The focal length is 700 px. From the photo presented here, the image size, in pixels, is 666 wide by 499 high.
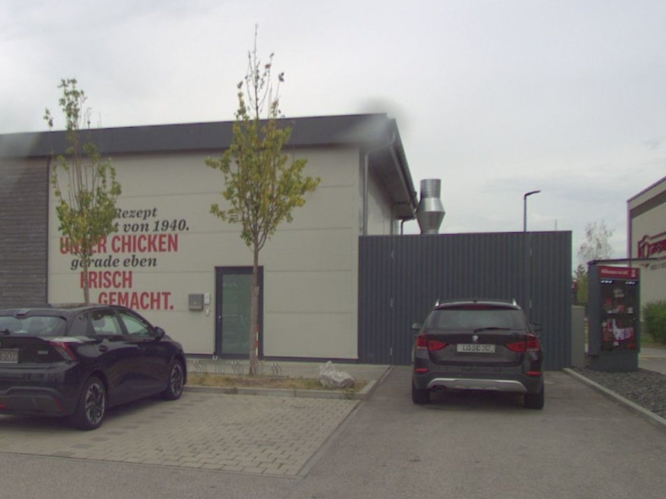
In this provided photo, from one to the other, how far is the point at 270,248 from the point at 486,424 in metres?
9.30

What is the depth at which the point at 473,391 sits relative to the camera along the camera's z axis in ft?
33.4

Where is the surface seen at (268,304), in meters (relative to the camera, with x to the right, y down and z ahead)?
(-1.62, 1.31, 17.30)

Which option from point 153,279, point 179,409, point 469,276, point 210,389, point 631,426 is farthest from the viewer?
point 153,279

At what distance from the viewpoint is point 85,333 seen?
313 inches

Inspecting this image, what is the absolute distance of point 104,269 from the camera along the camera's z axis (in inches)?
712

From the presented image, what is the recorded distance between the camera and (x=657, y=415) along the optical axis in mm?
9466

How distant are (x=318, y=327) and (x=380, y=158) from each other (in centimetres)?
491

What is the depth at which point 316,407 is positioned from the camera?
10.3 meters

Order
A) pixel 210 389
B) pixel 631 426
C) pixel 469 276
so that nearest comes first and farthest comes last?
pixel 631 426, pixel 210 389, pixel 469 276

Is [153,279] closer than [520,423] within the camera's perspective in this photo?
No

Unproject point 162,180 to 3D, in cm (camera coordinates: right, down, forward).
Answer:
(-449, -178, 1804)

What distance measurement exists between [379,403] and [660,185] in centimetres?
2900

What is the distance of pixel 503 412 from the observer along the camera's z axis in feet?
32.6

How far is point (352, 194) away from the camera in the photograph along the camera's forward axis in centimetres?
1725

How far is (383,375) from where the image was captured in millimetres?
14901

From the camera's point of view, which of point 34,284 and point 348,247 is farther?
point 34,284

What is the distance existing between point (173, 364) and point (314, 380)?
3803 mm

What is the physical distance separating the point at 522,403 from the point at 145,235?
35.2 ft

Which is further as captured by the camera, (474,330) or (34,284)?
(34,284)

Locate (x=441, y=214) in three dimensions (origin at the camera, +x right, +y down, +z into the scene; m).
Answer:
(3.75, -1.20, 26.43)

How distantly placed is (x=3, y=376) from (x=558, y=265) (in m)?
12.5

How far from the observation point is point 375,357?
16858 mm
